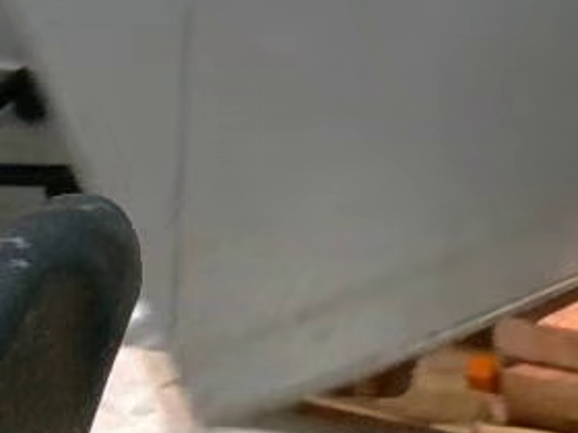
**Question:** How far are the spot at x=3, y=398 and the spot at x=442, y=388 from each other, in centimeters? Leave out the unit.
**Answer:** 88.5

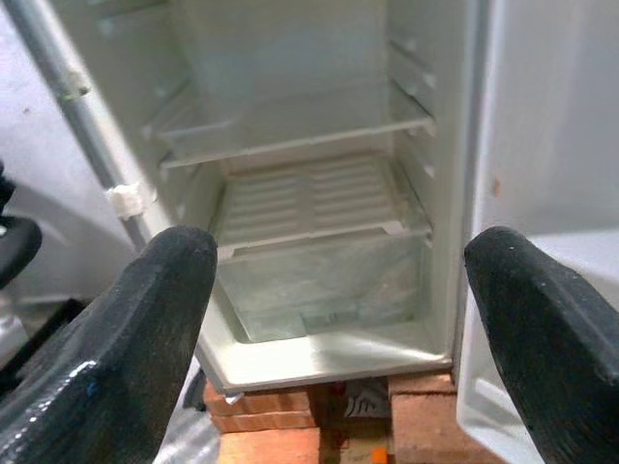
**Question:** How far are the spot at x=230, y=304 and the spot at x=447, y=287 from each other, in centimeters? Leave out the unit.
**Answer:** 36.4

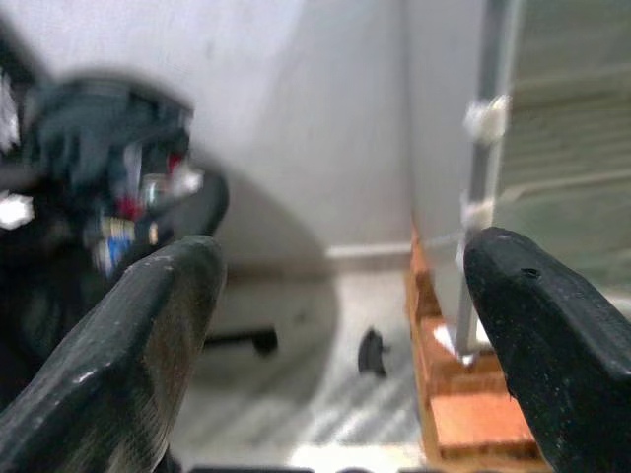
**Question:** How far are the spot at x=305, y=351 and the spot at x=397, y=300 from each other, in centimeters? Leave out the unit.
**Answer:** 27.3

